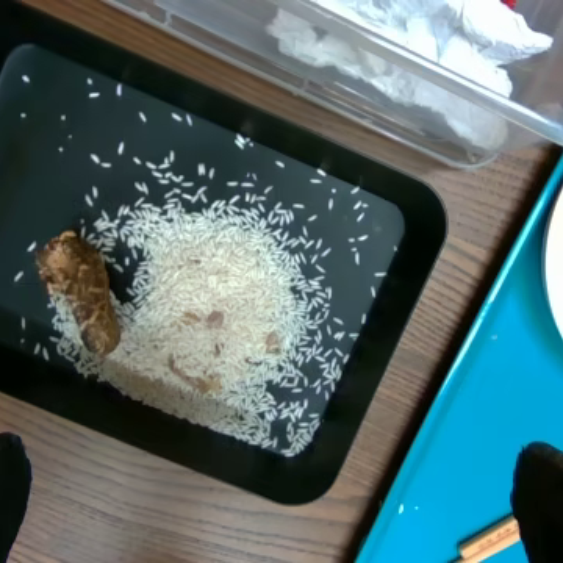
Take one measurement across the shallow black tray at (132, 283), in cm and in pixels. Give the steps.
Physical span ≈ 19.7 cm
Edges: (76, 421), (212, 91)
Span in pixels = sqrt((212 - 76)^2 + (421 - 91)^2) = 357 px
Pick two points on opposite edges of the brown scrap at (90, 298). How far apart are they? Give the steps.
Physical span ≈ 6.5 cm
Edges: (51, 239), (119, 340)
Span in pixels = sqrt((119 - 51)^2 + (340 - 239)^2) = 122 px
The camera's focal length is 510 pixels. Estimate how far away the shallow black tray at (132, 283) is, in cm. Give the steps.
Distance from the camera = focal length * physical span / span in pixels = 510 * 19.7 / 357 = 28.1 cm
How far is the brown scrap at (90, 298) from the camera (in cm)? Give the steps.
Distance from the camera = focal length * physical span / span in pixels = 510 * 6.5 / 122 = 27.2 cm
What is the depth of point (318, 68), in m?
0.27
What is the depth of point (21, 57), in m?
0.28
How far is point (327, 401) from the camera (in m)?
0.30
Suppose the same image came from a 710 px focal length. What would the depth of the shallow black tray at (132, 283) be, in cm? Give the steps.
Distance from the camera = focal length * physical span / span in pixels = 710 * 19.7 / 357 = 39.2 cm
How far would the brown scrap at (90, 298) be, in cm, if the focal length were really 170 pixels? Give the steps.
Distance from the camera = focal length * physical span / span in pixels = 170 * 6.5 / 122 = 9.1 cm
